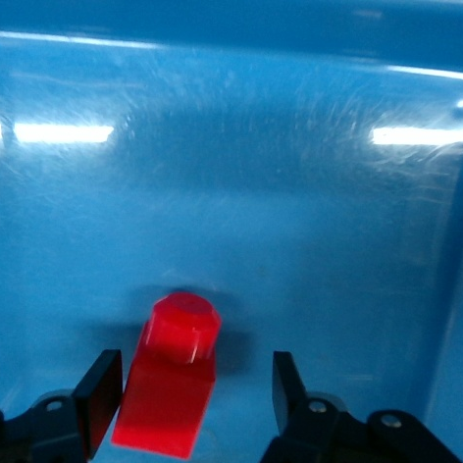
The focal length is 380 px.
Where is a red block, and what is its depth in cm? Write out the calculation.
Pixel: (170, 382)
Edge pixels: (152, 453), (194, 294)
Size in pixels = √((194 − 152)² + (453 − 294)²) = 164 px
Actual size ≈ 5.9 cm
Depth = focal length × actual size ÷ size in pixels = 380 × 5.9 ÷ 164 = 13.7 cm
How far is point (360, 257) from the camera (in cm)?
16.0
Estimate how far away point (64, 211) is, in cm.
14.9
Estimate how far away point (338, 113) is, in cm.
14.5
